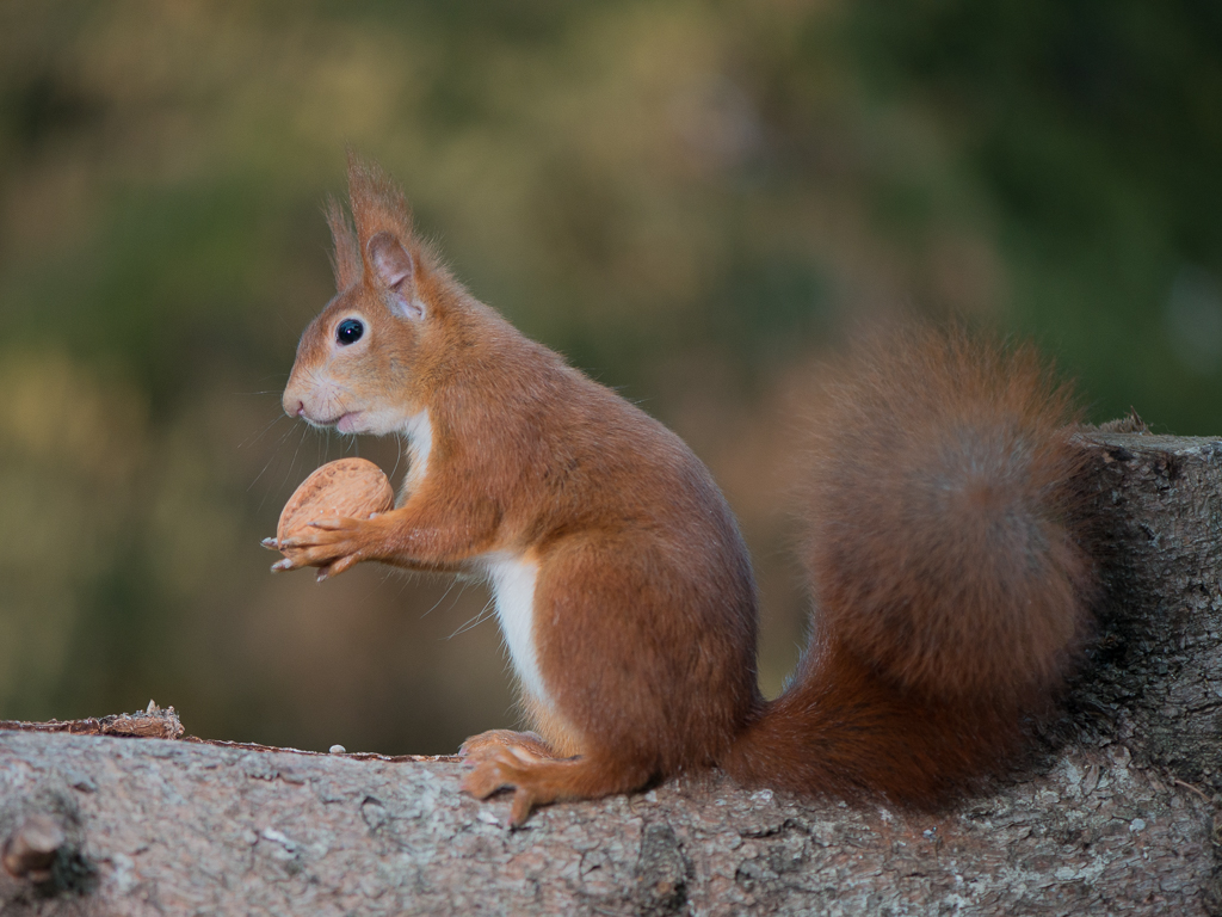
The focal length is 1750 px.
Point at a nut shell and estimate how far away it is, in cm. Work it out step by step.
Pixel: (337, 496)
Opposite edges: (276, 523), (386, 477)
Size in the image = √((386 − 276)² + (523 − 477)²) = 119 px
Real size ≈ 3.5 cm
Distance = focal length × real size / size in the image = 1750 × 3.5 / 119 = 51.5 cm
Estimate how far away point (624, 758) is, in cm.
46.5
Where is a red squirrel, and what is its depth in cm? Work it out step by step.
Pixel: (678, 560)
Opposite edges: (288, 407), (1069, 664)
Size in the image = √((1069 − 288)² + (664 − 407)²) = 822 px
Real size ≈ 22.4 cm
Distance = focal length × real size / size in the image = 1750 × 22.4 / 822 = 47.7 cm
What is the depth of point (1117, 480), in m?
0.493
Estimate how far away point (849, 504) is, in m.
0.477
